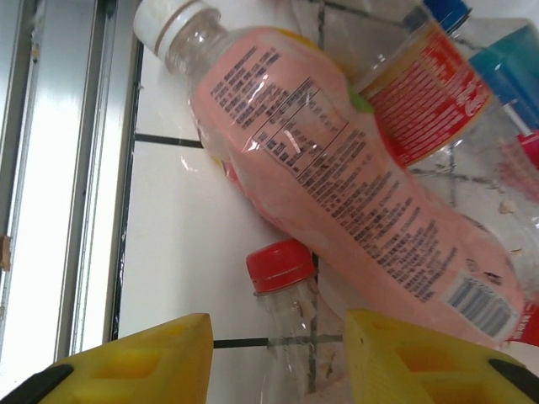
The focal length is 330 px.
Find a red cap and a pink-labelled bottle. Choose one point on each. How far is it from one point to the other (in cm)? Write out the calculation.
Red cap: pixel (283, 264), depth ~ 14.5 cm
Pink-labelled bottle: pixel (309, 159), depth ~ 12.2 cm
Offset in the image plane ~ 4.3 cm
Depth offset = 14.5 - 12.2 = 2.3 cm
Total distance = sqrt(offset in the image plane**2 + depth offset**2) = sqrt(4.3**2 + 2.3**2) = 4.9 cm
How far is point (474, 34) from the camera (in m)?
0.240
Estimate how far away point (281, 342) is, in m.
0.174
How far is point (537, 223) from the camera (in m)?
0.182
